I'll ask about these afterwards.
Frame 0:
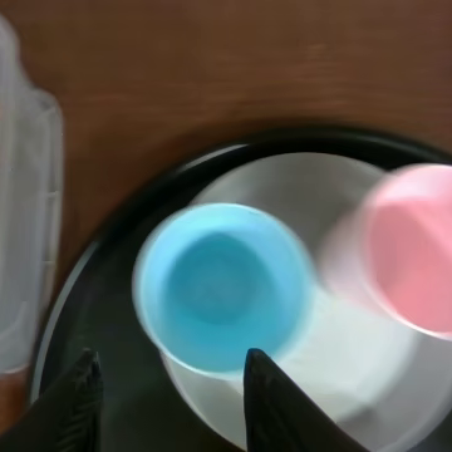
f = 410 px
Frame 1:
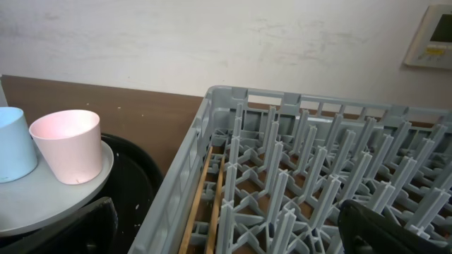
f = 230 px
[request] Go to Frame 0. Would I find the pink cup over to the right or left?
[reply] right
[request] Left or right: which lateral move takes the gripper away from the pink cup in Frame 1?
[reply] right
